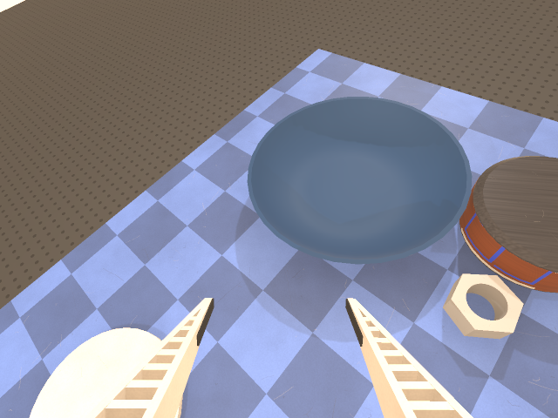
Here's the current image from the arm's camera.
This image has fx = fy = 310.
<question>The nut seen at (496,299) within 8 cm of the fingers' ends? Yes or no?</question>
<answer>No.</answer>
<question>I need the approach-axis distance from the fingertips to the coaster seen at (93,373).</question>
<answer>3.3 cm.</answer>
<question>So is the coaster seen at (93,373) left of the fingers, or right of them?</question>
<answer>Left.</answer>
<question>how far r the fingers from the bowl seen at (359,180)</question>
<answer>13.9 cm.</answer>
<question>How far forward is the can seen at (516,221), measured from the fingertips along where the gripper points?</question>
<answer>3.9 cm.</answer>
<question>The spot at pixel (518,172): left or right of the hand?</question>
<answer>Right.</answer>
